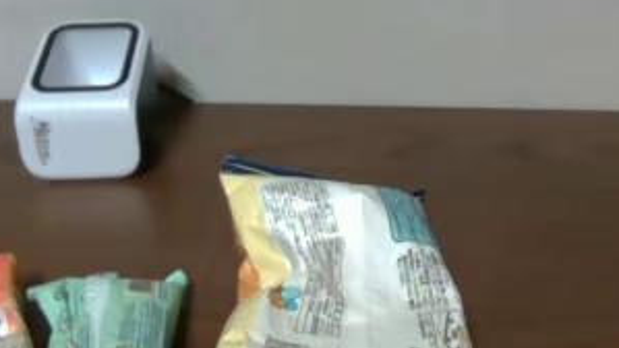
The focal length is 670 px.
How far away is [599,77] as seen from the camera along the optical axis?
0.576 meters

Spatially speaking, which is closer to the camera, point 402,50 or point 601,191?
point 601,191

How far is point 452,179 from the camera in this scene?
48.9 centimetres

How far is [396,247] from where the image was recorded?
0.339 meters

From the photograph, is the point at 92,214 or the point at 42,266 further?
the point at 92,214

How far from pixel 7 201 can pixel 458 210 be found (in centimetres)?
31.7

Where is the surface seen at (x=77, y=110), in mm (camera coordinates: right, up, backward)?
(-163, 44, -484)

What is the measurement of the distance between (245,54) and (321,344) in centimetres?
38.6

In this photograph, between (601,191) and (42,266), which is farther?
(601,191)

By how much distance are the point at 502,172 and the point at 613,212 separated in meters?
0.086

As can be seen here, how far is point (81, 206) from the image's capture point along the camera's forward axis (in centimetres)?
47.8

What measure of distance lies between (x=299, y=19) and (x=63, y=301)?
335mm

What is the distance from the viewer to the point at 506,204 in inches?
17.96

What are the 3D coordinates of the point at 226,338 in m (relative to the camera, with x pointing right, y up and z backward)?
(-0.034, -0.068, -0.278)

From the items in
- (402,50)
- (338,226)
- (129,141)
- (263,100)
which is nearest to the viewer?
(338,226)

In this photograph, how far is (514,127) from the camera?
559 millimetres

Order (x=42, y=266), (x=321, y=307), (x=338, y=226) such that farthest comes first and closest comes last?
(x=42, y=266)
(x=338, y=226)
(x=321, y=307)

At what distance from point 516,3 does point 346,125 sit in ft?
0.569

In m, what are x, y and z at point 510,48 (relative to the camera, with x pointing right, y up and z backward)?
(0.173, 0.107, -0.575)

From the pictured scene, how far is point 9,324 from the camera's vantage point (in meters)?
0.326

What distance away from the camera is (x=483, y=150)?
1.728 ft

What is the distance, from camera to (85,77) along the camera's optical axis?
509 mm

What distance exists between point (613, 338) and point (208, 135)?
14.05 inches
